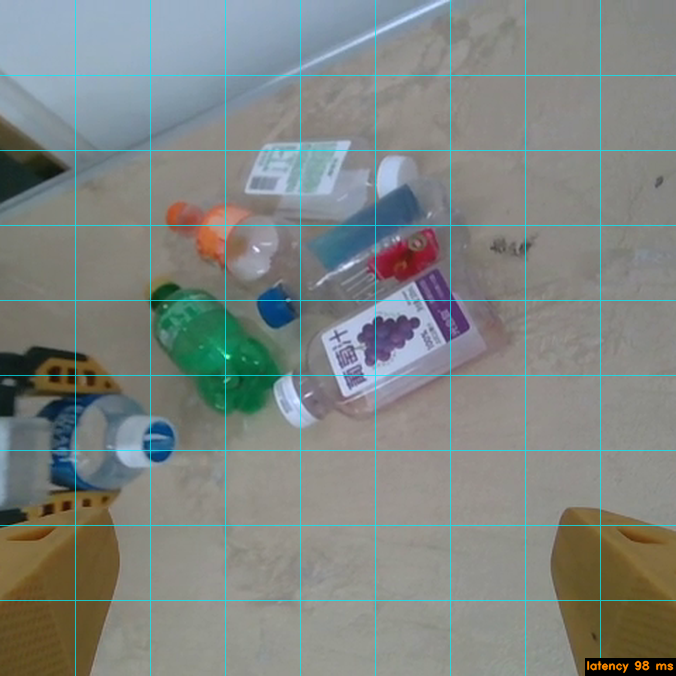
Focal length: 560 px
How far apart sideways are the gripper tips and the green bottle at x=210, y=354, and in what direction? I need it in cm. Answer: left: 9.4 centimetres
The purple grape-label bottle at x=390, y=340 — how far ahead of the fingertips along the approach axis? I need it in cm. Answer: 25.5 centimetres
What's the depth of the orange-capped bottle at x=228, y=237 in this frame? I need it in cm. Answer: 44.6 centimetres
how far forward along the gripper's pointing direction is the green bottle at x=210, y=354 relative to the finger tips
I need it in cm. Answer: 29.4 centimetres
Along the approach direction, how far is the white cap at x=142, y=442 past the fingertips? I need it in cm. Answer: 18.3 centimetres
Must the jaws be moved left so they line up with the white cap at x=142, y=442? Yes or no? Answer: yes
